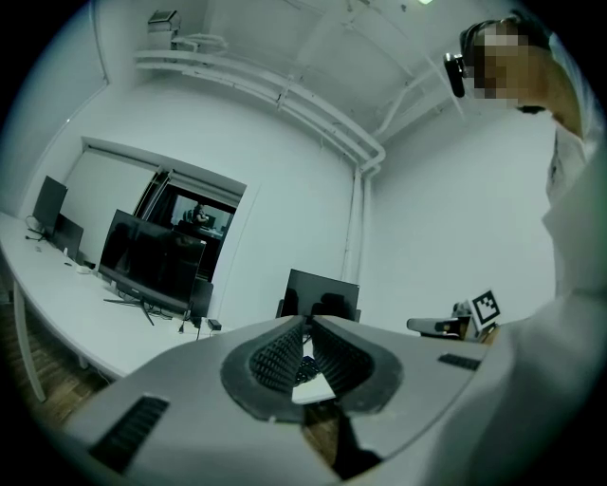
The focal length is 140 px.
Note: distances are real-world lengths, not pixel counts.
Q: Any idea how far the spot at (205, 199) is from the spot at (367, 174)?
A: About 200.4 centimetres.
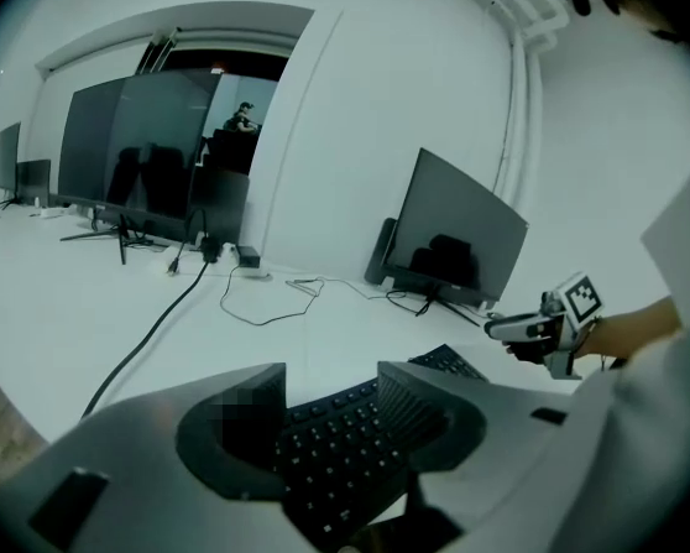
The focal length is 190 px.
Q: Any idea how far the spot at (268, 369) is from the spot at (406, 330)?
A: About 43.0 centimetres.
